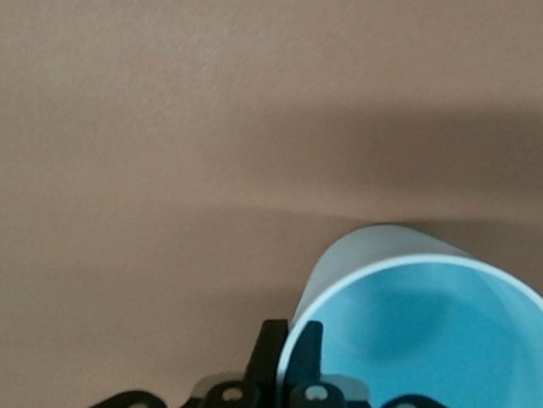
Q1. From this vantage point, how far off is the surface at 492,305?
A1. About 18.4 centimeters from the camera.

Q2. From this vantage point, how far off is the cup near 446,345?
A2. About 20.0 centimeters from the camera.

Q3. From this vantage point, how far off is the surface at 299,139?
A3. About 20.3 centimeters from the camera.

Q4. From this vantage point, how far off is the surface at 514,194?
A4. About 19.5 centimeters from the camera.

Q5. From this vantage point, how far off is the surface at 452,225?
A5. About 20.0 centimeters from the camera.

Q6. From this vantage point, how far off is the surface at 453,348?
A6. About 19.7 centimeters from the camera.

